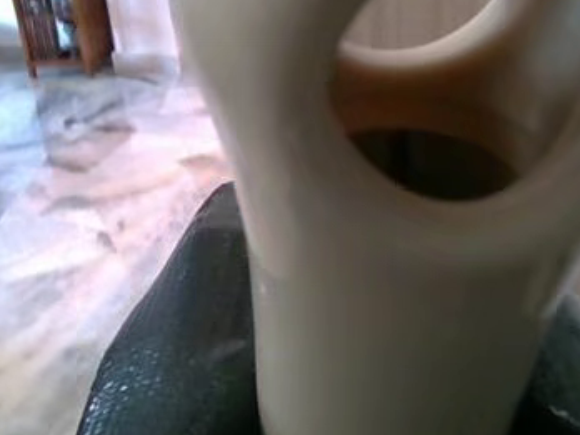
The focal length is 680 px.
Operator: distance from camera to point (284, 4)?
Robot: The camera is 4.7 centimetres from point (284, 4).
Operator: Give me the depth of point (289, 167).
Robot: I'd say 5.4 centimetres.
Operator: How far from point (284, 4) is point (285, 144)?
Robot: Straight line: 1.1 centimetres.
Operator: Find the distance between point (259, 64) and the camera.
Robot: Looks like 5.0 centimetres.
